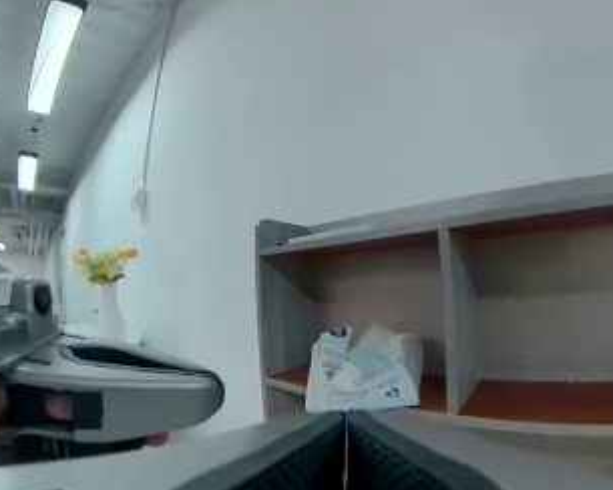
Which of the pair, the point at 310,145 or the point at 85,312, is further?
the point at 85,312

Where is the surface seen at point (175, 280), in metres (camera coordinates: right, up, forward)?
(-0.462, -0.119, 1.048)

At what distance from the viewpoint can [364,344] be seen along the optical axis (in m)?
0.39

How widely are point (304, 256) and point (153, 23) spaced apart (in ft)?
7.16

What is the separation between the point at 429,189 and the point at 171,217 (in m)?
0.96

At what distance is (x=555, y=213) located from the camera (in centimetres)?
23.2

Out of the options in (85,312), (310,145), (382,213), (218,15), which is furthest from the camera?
(85,312)

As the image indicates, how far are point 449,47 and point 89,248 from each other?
2.74m

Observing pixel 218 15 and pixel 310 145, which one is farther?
pixel 218 15

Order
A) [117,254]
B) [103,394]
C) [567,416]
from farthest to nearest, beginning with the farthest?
[117,254]
[567,416]
[103,394]

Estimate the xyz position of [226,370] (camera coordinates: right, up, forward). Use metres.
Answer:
(-0.230, -0.344, 0.803)

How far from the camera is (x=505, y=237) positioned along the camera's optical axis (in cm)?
36.3

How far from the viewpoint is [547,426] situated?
0.670ft

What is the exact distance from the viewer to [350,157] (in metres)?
0.56

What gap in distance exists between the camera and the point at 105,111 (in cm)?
244.9

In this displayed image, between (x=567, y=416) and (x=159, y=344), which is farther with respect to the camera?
(x=159, y=344)

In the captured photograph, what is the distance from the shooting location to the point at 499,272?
14.40 inches

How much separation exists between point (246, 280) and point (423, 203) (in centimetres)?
47.8

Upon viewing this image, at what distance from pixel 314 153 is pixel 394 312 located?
36.7 cm

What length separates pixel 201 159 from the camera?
0.98m

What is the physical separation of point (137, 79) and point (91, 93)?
3.299 feet

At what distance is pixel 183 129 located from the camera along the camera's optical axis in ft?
3.68

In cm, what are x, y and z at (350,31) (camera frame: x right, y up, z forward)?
(8.4, 47.6, 59.7)
